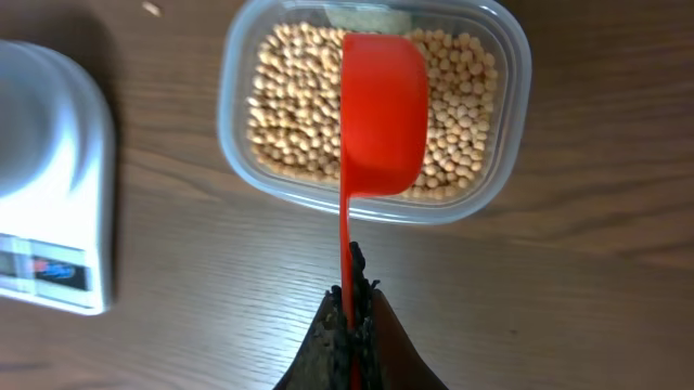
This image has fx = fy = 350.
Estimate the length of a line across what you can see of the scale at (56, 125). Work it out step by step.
True size ≈ 21.7 cm
Edges: (57, 53), (57, 308)
Apparent size = 308 − 53 = 255 px
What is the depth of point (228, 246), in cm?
28.5
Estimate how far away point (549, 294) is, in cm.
23.9
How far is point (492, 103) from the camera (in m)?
0.187
